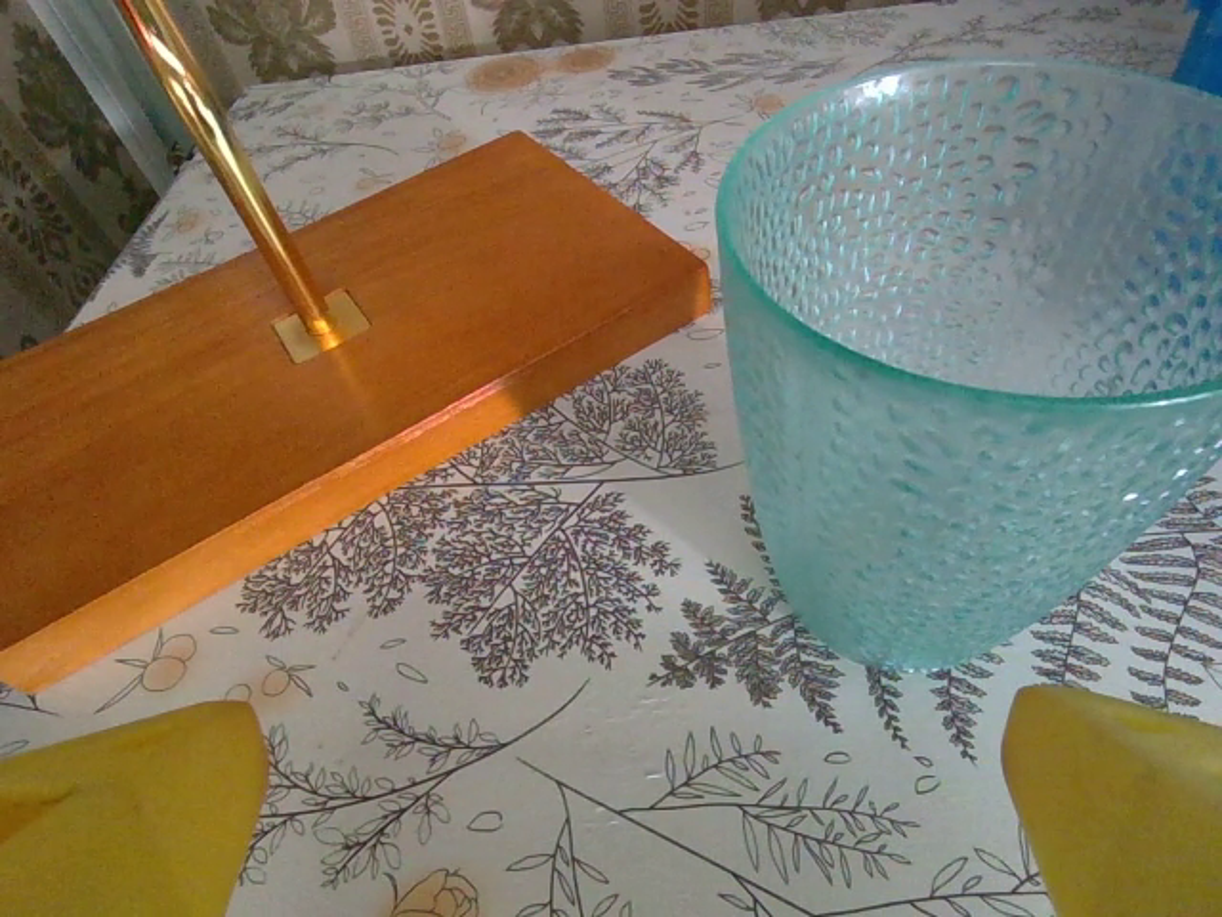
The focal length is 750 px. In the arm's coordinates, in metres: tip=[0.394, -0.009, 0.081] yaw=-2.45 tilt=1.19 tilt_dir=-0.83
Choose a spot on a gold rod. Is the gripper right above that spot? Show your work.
Gold rod: pixel (239, 172)
Going straight down, the gripper lands at: (670, 861)
Error right in the image ≈ -0.098 m
Error up in the image ≈ 0.145 m
Image right, in the arm's axes = (cos(yaw), sin(yaw)) = (cos(-2.45), sin(-2.45)) = (-0.770, -0.638)
Image up, in the arm's axes = (-sin(yaw), cos(yaw)) = (0.638, -0.770)
Move = error right × image right + error up × image up = -0.098 × (-0.770, -0.638) + 0.145 × (0.638, -0.770) = (0.168, -0.049) m
New position = tip + move = (0.394, -0.009) + (0.168, -0.049) = (0.562, -0.058) m
Length of the move = √(0.168² + (-0.049)²) = 0.175 m
Lined up (within 0.02 m)? 0.175 ≥ 0.02, so no
